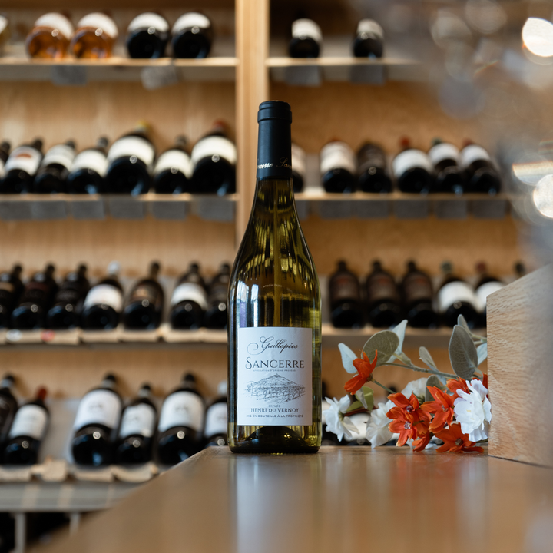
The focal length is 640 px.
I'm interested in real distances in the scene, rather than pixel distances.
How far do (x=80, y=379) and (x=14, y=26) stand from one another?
1.12 meters

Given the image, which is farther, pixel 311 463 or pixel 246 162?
pixel 246 162

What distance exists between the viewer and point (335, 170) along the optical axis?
174 cm

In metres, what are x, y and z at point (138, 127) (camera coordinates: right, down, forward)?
(-0.42, -0.45, 1.93)

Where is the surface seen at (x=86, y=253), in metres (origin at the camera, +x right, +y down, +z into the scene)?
(-0.59, -0.07, 1.98)

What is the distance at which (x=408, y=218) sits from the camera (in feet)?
5.85

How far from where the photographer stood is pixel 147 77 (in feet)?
5.78

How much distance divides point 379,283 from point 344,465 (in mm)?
1434

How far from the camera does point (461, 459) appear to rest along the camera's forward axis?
1.25ft

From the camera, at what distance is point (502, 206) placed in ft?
5.70

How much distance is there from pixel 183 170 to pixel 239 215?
0.20 m

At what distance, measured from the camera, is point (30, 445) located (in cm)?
167

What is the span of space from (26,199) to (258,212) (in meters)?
1.36

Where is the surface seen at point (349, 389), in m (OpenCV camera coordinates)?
(0.05, 0.08, 0.46)

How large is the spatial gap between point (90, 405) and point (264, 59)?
1027mm

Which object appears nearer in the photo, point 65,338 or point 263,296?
point 263,296

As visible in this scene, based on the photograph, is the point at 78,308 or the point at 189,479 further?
the point at 78,308

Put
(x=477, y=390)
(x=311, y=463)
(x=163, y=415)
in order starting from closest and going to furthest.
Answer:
(x=311, y=463) → (x=477, y=390) → (x=163, y=415)

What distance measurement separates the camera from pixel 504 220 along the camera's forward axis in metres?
1.96

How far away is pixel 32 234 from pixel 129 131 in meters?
0.44

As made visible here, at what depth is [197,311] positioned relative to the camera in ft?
5.57

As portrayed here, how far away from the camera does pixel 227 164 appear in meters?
1.73

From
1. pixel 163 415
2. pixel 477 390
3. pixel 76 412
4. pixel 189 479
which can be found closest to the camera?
pixel 189 479
